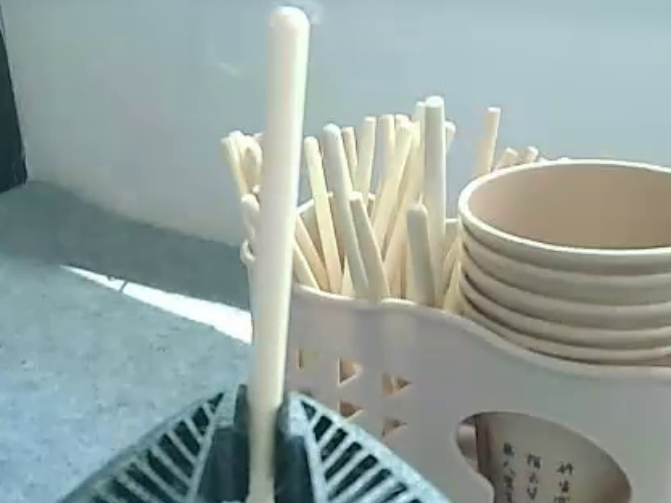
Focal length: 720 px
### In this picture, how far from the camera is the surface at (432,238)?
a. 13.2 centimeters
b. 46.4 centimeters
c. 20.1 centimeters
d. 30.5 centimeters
c. 20.1 centimeters

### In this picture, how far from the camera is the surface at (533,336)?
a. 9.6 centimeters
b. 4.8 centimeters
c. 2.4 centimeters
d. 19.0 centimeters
d. 19.0 centimeters

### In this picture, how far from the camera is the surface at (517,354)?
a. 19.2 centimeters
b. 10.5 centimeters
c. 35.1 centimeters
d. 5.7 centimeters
a. 19.2 centimeters

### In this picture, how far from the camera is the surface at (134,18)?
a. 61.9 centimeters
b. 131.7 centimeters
a. 61.9 centimeters

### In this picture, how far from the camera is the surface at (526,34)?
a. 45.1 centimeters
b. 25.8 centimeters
a. 45.1 centimeters

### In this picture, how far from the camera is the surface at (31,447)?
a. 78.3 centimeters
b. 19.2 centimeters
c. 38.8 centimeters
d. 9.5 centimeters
c. 38.8 centimeters

